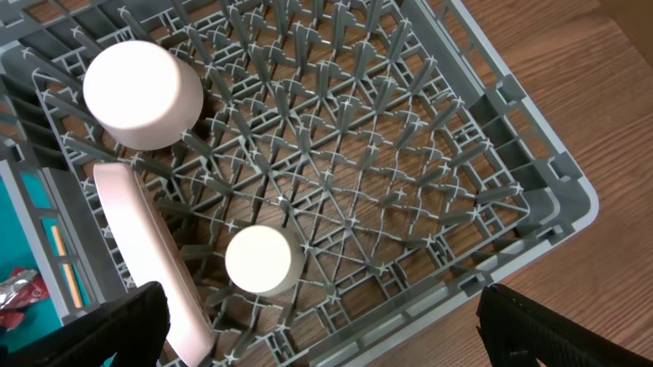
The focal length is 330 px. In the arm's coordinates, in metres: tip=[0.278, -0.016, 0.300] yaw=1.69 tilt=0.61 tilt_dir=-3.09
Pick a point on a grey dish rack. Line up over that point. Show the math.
Grey dish rack: pixel (389, 151)
Where the gripper would land: (313, 257)
Gap right in the image ≈ 0.093 m
Gap up in the image ≈ 0.131 m
Image right, in the arm's axes = (cos(yaw), sin(yaw)) = (cos(1.69), sin(1.69)) = (-0.119, 0.993)
Image up, in the arm's axes = (-sin(yaw), cos(yaw)) = (-0.993, -0.119)
Move = gap right × image right + gap up × image up = 0.093 × (-0.119, 0.993) + 0.131 × (-0.993, -0.119) = (-0.141, 0.077) m
Target = tip + move = (0.278, -0.016) + (-0.141, 0.077) = (0.137, 0.061) m
Length of the move = √((-0.141)² + 0.077²) = 0.161 m
Lined up to begin with (within 0.02 m)? 0.161 ≥ 0.02, so no
